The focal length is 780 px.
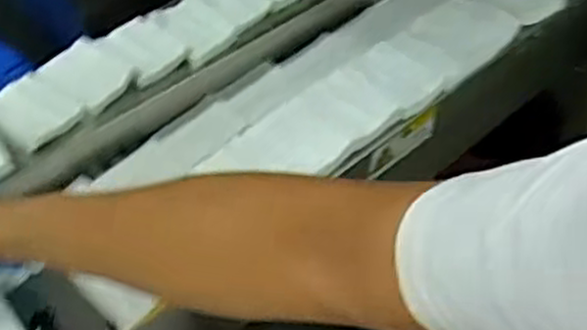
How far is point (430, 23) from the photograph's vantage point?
0.888 m

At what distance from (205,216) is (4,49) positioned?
75.4 cm

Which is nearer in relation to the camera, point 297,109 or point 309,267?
point 309,267

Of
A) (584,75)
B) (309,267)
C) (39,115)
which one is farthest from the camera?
(584,75)

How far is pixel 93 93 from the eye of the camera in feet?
2.592

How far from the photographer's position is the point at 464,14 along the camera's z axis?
0.911 m

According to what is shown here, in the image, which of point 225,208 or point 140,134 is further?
point 140,134

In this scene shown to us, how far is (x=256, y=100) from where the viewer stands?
88.7cm

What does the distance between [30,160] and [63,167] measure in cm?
3.6

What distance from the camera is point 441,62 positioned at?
85.1 cm

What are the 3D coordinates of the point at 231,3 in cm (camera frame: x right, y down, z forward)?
(-7.5, -19.5, 92.6)

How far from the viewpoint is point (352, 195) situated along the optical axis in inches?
17.89

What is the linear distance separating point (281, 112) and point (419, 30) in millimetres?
194

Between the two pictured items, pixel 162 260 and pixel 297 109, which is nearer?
pixel 162 260

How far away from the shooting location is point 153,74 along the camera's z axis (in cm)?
82.1

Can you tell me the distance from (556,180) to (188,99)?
0.581m

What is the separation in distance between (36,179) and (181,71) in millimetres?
200

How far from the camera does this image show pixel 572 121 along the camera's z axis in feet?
3.714

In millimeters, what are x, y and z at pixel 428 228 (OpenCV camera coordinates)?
(60, 28, 366)

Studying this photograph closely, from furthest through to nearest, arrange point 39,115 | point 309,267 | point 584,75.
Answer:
1. point 584,75
2. point 39,115
3. point 309,267

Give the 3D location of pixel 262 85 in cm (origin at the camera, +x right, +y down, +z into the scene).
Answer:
(-3.7, -9.2, 89.4)

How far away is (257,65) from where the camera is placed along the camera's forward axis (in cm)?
90.6

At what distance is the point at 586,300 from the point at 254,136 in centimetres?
49.9
